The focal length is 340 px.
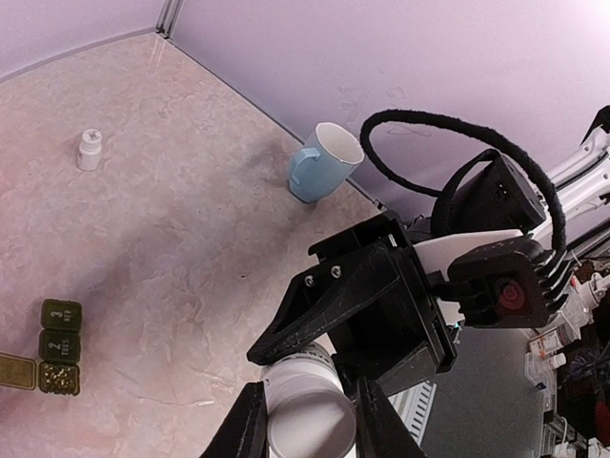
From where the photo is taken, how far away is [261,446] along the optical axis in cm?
7.5

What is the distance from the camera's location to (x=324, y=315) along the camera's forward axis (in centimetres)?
13.9

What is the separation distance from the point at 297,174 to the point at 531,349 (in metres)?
0.667

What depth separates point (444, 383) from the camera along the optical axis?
1.521 feet

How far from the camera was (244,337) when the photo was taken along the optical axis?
362 millimetres

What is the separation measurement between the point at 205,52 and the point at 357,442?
794 millimetres

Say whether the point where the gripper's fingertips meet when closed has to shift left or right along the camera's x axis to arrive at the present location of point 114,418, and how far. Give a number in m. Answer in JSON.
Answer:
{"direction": "left", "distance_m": 0.180}

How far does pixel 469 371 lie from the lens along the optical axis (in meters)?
0.504

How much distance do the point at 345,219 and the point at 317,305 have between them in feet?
1.379

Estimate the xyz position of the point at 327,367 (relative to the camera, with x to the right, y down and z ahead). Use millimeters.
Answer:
(8, 51, 119)

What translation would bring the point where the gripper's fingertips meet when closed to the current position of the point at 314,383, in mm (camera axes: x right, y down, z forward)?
(1, -4, 1)

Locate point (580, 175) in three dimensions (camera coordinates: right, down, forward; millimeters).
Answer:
(268, -53, 249)

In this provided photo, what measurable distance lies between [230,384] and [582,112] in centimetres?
67.9

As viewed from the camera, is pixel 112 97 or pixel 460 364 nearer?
pixel 112 97

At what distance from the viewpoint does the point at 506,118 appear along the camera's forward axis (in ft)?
1.645

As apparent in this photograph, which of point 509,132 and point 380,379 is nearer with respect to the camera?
point 380,379

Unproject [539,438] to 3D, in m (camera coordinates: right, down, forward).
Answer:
(0.506, 0.451, 0.505)

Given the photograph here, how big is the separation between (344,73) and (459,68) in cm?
21.4

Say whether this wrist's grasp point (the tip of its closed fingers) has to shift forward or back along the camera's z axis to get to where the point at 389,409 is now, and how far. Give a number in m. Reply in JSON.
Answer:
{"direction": "back", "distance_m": 0.021}

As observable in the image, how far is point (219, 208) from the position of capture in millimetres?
443

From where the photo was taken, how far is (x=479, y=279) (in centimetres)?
13.0

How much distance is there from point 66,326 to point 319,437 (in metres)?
0.276

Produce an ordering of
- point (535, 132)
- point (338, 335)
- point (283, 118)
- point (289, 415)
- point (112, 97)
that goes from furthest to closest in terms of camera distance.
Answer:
1. point (283, 118)
2. point (535, 132)
3. point (112, 97)
4. point (338, 335)
5. point (289, 415)

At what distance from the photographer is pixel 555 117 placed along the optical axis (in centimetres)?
45.5

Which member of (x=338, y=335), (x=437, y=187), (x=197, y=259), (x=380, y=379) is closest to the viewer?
(x=380, y=379)

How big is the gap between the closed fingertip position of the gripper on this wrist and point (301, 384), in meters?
0.005

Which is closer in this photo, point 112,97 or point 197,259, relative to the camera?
point 197,259
